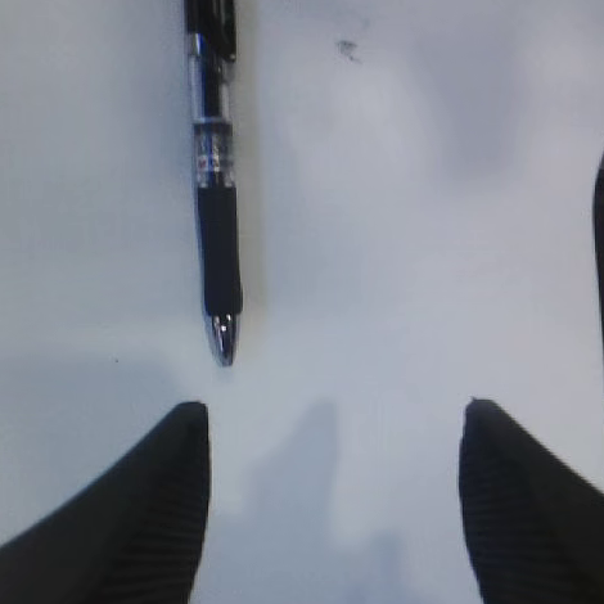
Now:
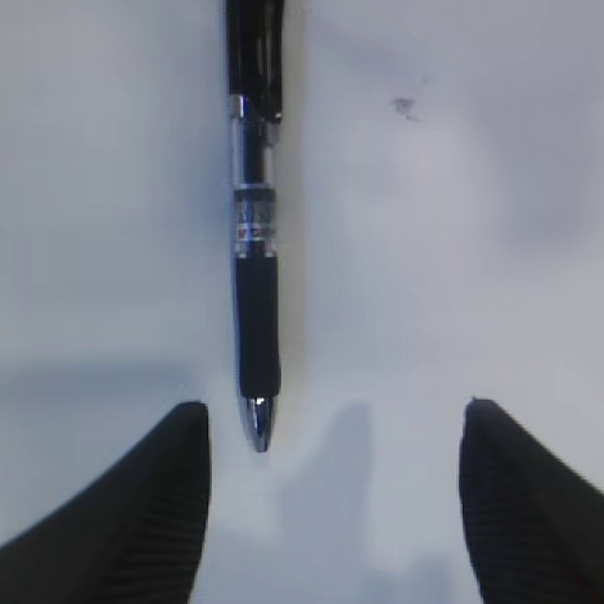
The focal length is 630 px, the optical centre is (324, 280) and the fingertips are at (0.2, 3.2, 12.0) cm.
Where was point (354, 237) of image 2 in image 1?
[304, 170]
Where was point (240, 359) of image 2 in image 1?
[205, 280]
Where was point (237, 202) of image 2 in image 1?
[196, 135]
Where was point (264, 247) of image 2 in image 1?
[223, 177]
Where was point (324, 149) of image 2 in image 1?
[276, 89]
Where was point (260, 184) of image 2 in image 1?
[217, 118]
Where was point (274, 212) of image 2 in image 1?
[231, 146]
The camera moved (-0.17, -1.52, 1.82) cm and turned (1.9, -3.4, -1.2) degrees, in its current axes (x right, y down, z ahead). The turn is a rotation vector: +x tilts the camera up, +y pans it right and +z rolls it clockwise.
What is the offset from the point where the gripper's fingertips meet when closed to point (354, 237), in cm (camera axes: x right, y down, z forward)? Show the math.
Same point in image 1: (304, 170)
Lens distortion: small
Corrected for the turn = (304, 170) rotated by (-1.9, 3.4, 1.2) degrees = (343, 191)
Disparity in y = 191 - 237 = -46 px
Pixels from centre = 191 - 280 = -89 px
Depth = (focal length · move down - pixels from centre · move ahead) / disparity = (630 · (-1.52) - (-89) · 1.82) / (-46) = (-957.6 - (-161.98)) / (-46) = -795.62 / (-46) = 17.3 cm
Right of the camera = (x - centre x) · depth / focal length = (354 - 324) · 17.3 / 630 = 0.8 cm
Down from the camera = (y - centre y) · depth / focal length = (237 - 280) · 17.3 / 630 = -1.2 cm
From the fingertips = (right, down, depth) - fingertips = (0.8, -1.2, 17.3) - (0.2, 3.2, 12.0) = (0.6, -4.4, 5.3) cm
Between the fingers? no
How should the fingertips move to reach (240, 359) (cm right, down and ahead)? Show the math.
Same point in image 1: (205, 280)
Lens distortion: small
Corrected for the turn = (205, 280) rotated by (-1.9, 3.4, 1.2) degrees = (243, 299)
Disparity in y = 299 - 359 = -60 px
Pixels from centre = 299 - 280 = 19 px
Depth = (focal length · move down - pixels from centre · move ahead) / disparity = (630 · (-1.52) - 19 · 1.82) / (-60) = (-957.6 - 34.58) / (-60) = -992.18 / (-60) = 16.5 cm
Right of the camera = (x - centre x) · depth / focal length = (240 - 324) · 16.5 / 630 = -2.2 cm
Down from the camera = (y - centre y) · depth / focal length = (359 - 280) · 16.5 / 630 = 2.1 cm
From the fingertips = (right, down, depth) - fingertips = (-2.2, 2.1, 16.5) - (0.2, 3.2, 12.0) = (-2.4, -1.1, 4.5) cm
Between the fingers? no
